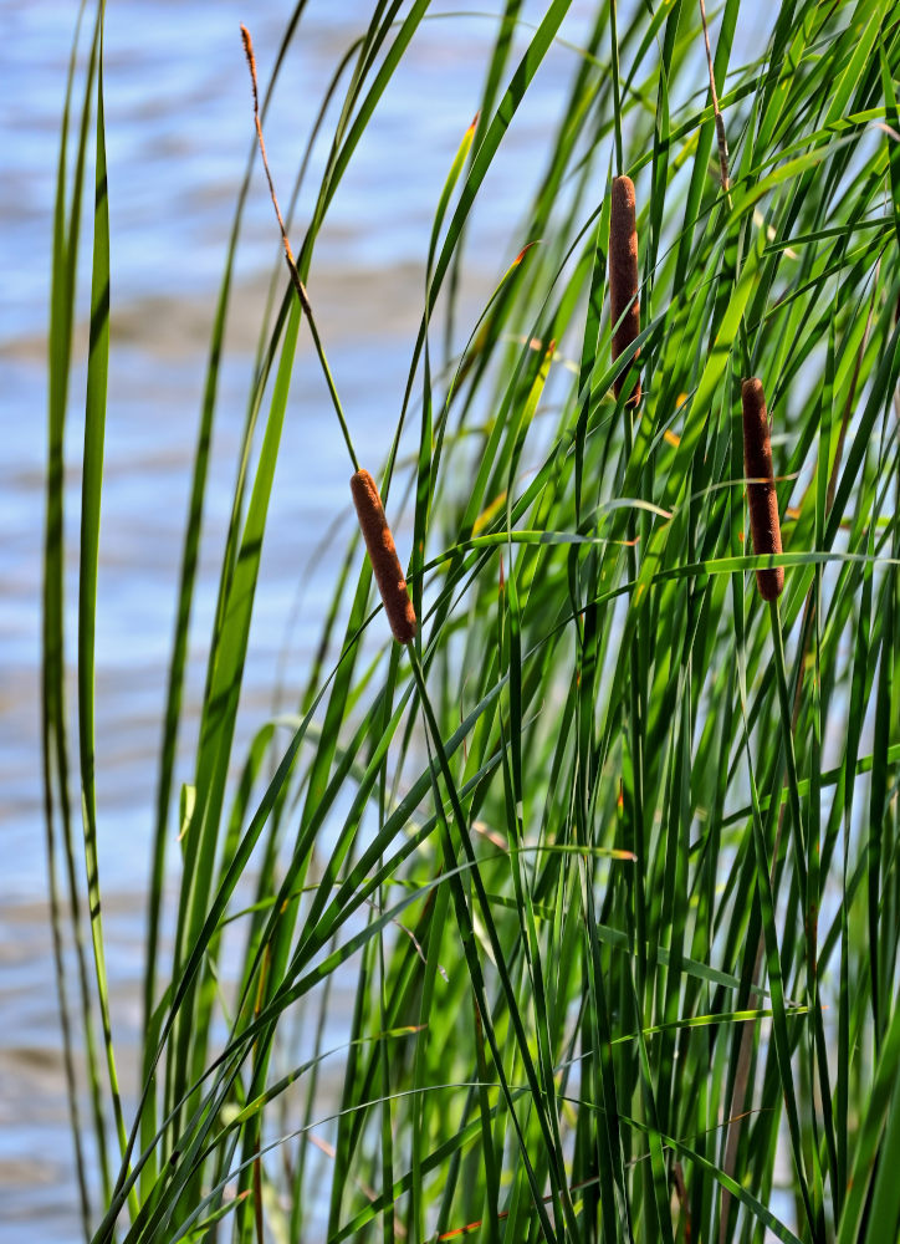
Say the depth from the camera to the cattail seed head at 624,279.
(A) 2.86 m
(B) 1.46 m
(B) 1.46 m

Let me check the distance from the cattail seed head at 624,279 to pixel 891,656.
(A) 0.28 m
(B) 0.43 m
(B) 0.43 m

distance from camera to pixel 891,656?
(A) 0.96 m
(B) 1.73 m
(B) 1.73 m

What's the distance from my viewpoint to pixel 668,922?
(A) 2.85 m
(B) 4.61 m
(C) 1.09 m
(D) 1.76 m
(D) 1.76 m

